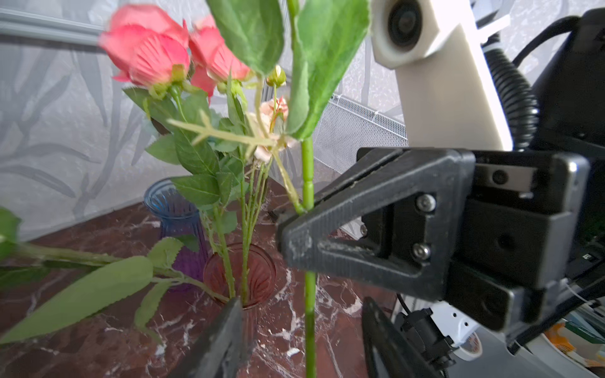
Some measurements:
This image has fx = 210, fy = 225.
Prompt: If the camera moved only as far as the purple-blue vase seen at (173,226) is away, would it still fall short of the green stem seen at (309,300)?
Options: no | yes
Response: no

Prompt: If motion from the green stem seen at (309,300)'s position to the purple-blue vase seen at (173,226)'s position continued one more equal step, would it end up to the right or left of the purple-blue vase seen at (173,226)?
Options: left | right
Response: left

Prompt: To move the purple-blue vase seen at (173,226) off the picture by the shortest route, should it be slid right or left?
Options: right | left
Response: left

